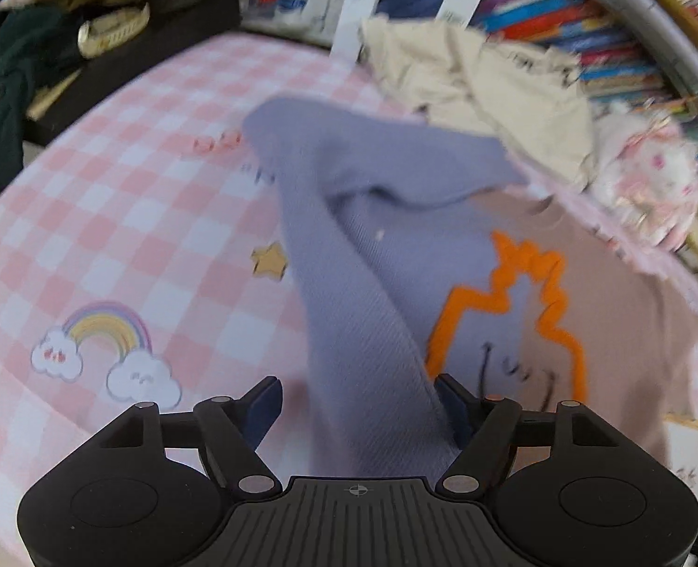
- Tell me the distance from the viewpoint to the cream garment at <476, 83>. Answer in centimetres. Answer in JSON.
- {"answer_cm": 34.7}
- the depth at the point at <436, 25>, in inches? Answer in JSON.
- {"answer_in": 12.8}
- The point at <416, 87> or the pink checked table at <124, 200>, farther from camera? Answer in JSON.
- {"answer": "point at <416, 87>"}
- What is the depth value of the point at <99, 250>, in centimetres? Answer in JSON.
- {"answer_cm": 18.5}
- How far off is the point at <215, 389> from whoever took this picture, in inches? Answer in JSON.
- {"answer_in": 6.4}
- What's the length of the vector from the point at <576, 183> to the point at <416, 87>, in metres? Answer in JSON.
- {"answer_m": 0.234}
